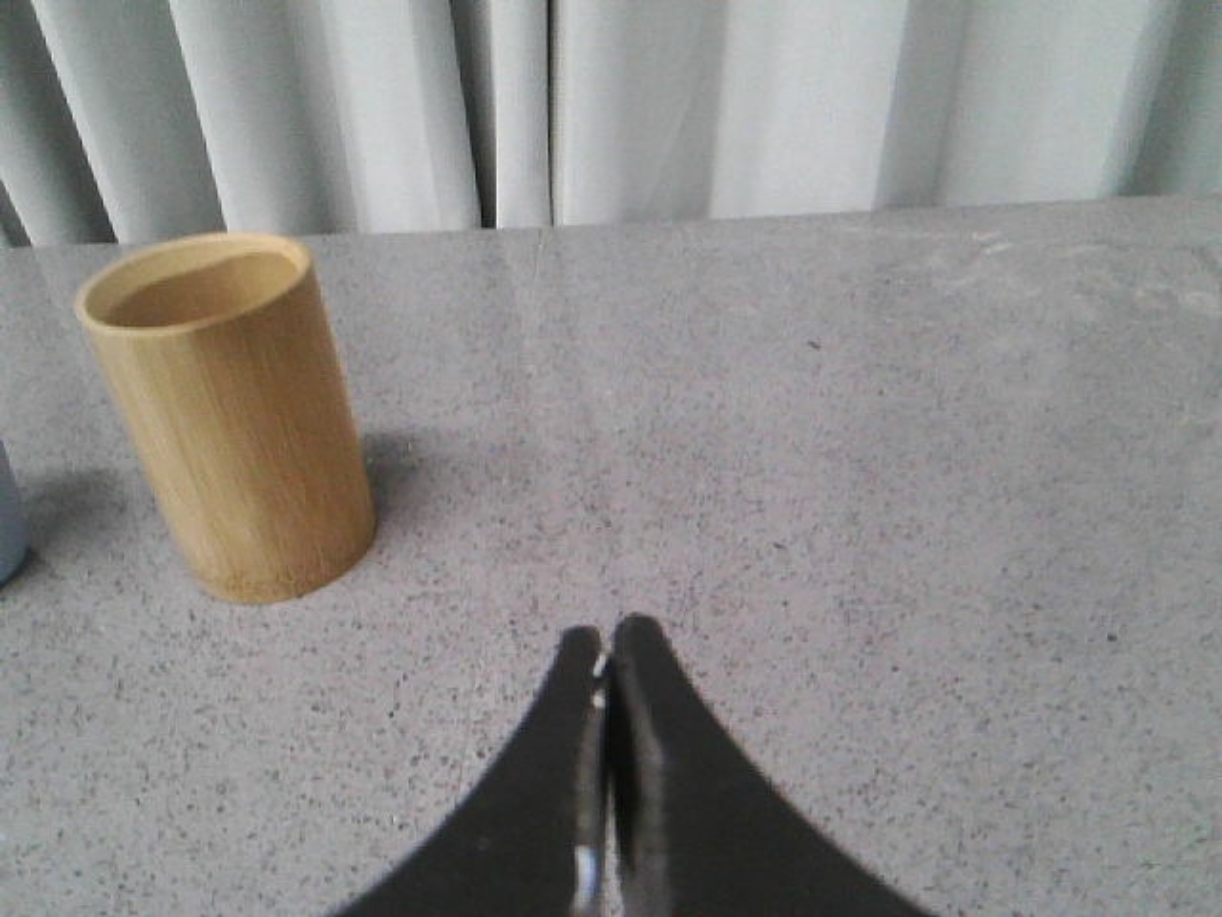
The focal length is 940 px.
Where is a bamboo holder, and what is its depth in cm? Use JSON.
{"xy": [205, 325], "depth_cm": 31.0}
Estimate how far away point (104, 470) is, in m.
0.465
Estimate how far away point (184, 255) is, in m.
0.369
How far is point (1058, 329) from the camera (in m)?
0.534
